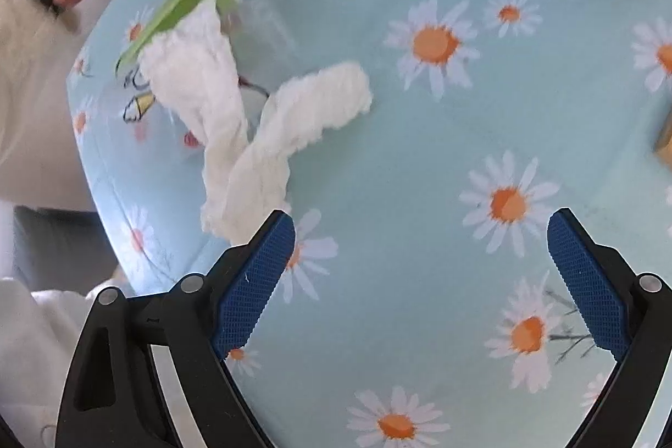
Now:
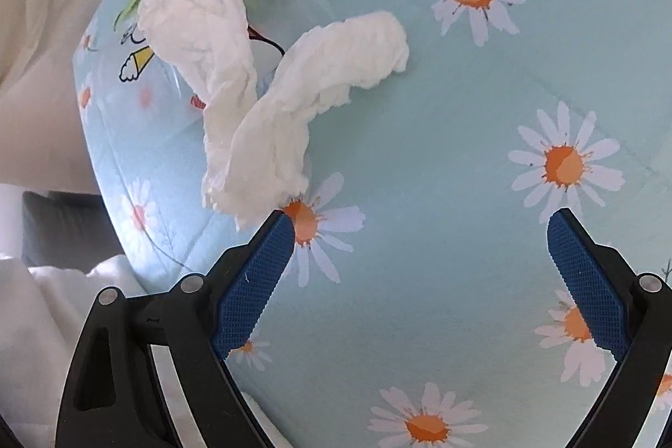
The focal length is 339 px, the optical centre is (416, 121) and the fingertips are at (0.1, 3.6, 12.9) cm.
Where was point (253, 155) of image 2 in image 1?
[245, 189]
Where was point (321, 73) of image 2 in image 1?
[300, 119]
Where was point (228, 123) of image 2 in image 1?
[223, 162]
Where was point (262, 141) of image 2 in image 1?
[253, 177]
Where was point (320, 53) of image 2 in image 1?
[299, 103]
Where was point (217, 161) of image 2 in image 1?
[216, 194]
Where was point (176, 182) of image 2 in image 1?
[173, 209]
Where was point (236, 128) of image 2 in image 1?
[232, 168]
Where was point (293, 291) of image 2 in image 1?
[279, 306]
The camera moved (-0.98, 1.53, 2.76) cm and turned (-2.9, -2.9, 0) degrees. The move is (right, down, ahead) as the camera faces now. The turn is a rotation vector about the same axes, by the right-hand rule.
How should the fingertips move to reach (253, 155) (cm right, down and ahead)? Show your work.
Same point in image 1: (245, 189)
Lens distortion: too large to triangulate
Depth by eye ≈ 13.2 cm
Right of the camera ≈ -6.9 cm
Down from the camera ≈ 1.4 cm
From the fingertips = (right, down, depth) - fingertips = (-6.9, 1.4, 13.2) - (0.1, 3.6, 12.9) = (-7.0, -2.2, 0.3) cm
If I closed now, would that point be between the fingertips? no
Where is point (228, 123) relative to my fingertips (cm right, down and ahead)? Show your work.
Same point in image 1: (223, 162)
Lens distortion: too large to triangulate
Depth by eye ≈ 12.5 cm
Right of the camera ≈ -7.8 cm
Down from the camera ≈ 0.1 cm
From the fingertips = (right, down, depth) - fingertips = (-7.8, 0.1, 12.5) - (0.1, 3.6, 12.9) = (-7.9, -3.5, -0.4) cm
If I closed now, would that point be between the fingertips? no
